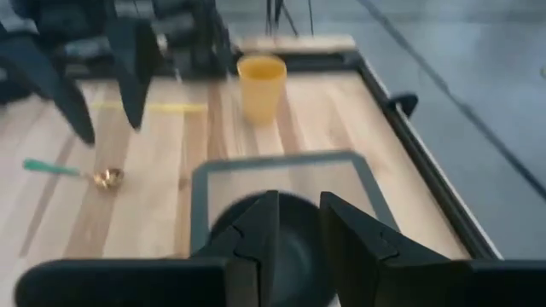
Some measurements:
Does the right half of the photo contain less or more of the green handle than the left half? -> less
If you crop this photo from the bottom edge upward, is the green handle the last of the two to be cut away, compared with the yellow cup? -> no
Which way, right or left, is the wrong direction to pan the camera to centre the green handle? -> right
